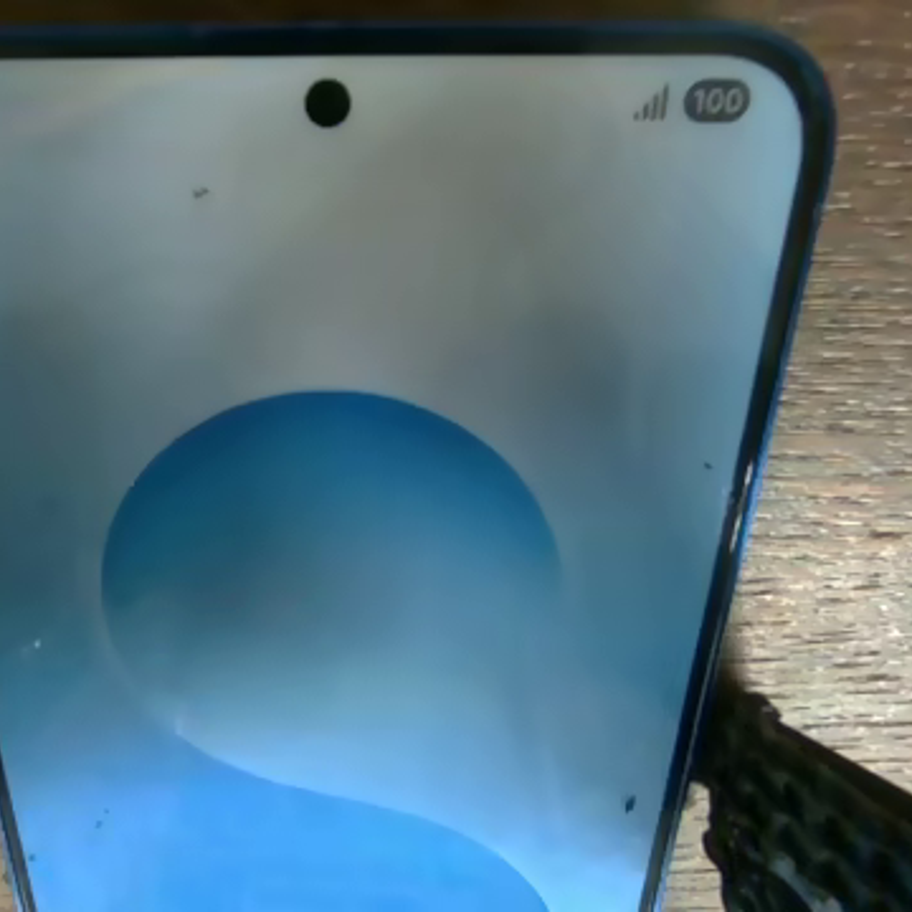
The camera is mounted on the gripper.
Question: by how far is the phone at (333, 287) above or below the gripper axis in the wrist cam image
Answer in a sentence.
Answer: The up/down move of the end effector in its own frame that lines it up with the phone is 5.5 centimeters up.

